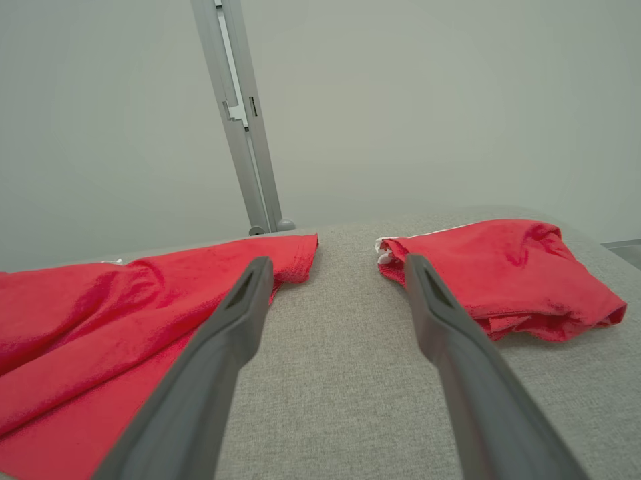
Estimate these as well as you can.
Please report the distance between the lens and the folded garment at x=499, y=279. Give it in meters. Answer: Approx. 0.248 m.
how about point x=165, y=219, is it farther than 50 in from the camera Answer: No.
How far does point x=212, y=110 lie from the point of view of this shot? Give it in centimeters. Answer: Approx. 61.7 cm.
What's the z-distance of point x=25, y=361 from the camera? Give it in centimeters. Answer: Approx. 25.7 cm.
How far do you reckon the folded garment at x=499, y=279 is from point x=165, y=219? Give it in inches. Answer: Approx. 26.6 in.
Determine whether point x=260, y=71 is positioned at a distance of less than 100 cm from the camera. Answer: Yes.
